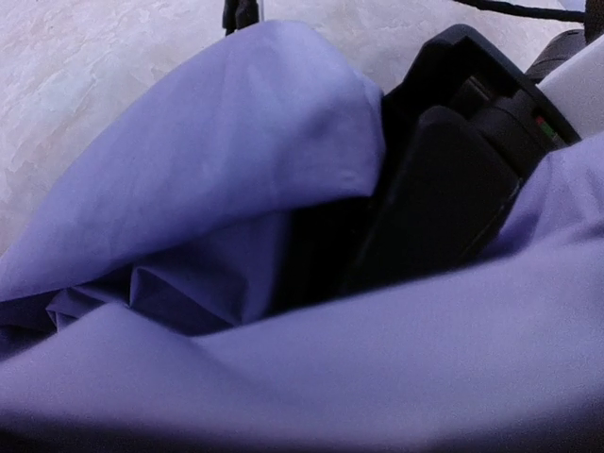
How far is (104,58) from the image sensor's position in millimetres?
162

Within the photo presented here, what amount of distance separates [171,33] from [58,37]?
3.38 inches

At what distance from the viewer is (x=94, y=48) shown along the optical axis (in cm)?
16.2

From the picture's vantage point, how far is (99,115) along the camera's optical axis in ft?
0.51

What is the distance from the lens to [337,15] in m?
0.20

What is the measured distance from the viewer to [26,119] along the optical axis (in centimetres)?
14.5

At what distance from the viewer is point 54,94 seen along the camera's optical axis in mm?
151

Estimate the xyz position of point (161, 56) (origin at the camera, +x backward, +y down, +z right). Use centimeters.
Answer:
(-16.9, -10.2, -8.4)

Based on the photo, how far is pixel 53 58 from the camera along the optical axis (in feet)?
0.51

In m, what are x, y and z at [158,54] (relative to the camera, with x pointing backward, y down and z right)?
(-0.169, -0.104, -0.087)

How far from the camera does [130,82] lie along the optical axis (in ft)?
0.53

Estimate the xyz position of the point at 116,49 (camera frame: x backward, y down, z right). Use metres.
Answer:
(-0.164, -0.110, -0.116)

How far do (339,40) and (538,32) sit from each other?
270 millimetres

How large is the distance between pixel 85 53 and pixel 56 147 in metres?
0.07

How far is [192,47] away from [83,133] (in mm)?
81

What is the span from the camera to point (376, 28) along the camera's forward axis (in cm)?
20.5
